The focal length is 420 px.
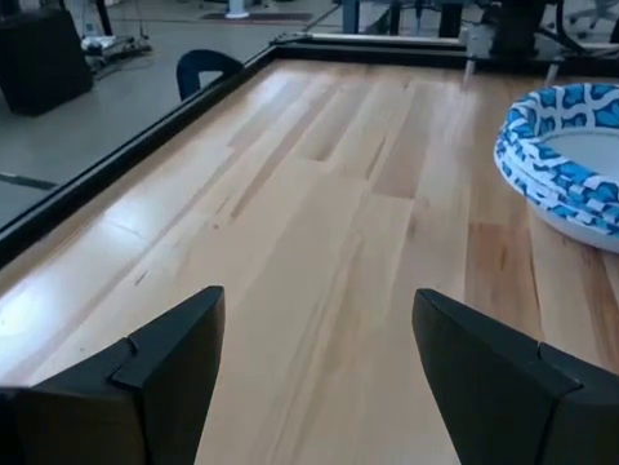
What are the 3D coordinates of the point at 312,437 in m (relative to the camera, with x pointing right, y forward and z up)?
(0.001, 0.199, -0.098)

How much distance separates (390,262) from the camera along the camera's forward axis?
297mm

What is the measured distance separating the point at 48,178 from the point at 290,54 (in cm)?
194.7

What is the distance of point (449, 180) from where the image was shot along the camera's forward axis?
0.382m

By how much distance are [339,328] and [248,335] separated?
5.5cm

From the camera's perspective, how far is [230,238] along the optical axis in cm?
32.2

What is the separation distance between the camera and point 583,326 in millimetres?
249

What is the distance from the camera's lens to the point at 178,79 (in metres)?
0.598

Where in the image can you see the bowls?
[602,169]

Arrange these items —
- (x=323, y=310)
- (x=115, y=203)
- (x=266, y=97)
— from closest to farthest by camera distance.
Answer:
(x=323, y=310) → (x=115, y=203) → (x=266, y=97)

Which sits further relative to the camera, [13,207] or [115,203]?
[13,207]

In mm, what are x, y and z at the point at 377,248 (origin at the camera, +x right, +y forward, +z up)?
(49, 309, -12)

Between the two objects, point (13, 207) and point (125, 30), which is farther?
point (125, 30)

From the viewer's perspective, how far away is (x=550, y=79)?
575mm

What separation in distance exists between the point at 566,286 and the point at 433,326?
8.88 inches

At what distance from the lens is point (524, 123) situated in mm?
309

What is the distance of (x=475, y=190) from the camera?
1.205ft

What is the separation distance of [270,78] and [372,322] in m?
0.478
